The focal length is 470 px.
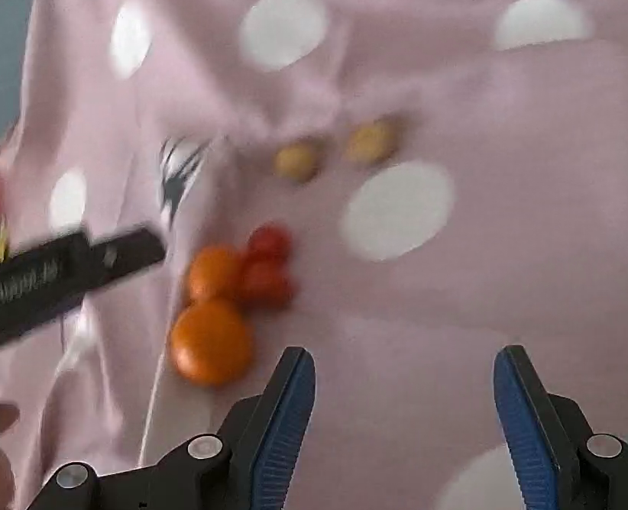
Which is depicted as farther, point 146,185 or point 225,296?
point 146,185

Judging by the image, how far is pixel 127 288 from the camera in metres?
0.371

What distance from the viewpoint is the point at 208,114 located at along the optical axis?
1.216 feet

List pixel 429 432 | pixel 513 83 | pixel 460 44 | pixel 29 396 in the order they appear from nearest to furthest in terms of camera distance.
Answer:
1. pixel 429 432
2. pixel 513 83
3. pixel 460 44
4. pixel 29 396

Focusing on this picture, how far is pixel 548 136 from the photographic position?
237mm

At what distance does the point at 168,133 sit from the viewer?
392 mm

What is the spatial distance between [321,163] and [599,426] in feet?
0.810

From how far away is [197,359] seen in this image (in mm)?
242

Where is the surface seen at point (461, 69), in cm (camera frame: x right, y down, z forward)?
(8.8, -11.6, 26.6)

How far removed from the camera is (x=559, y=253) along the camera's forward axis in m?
0.204

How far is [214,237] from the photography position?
0.314m

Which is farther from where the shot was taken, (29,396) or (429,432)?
(29,396)

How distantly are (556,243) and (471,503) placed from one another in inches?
5.12

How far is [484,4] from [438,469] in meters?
0.309

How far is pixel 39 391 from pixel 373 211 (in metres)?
0.343

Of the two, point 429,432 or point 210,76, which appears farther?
point 210,76

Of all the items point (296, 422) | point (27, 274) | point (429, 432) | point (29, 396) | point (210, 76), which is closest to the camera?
point (296, 422)

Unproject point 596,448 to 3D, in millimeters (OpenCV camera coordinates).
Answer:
(49, 36, 68)

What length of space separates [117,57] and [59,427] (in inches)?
13.74

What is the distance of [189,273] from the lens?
29.1cm

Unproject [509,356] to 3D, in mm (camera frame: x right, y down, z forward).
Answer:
(45, 24, 101)

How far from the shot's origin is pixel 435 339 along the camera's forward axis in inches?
8.55

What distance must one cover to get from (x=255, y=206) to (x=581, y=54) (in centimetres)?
24.3
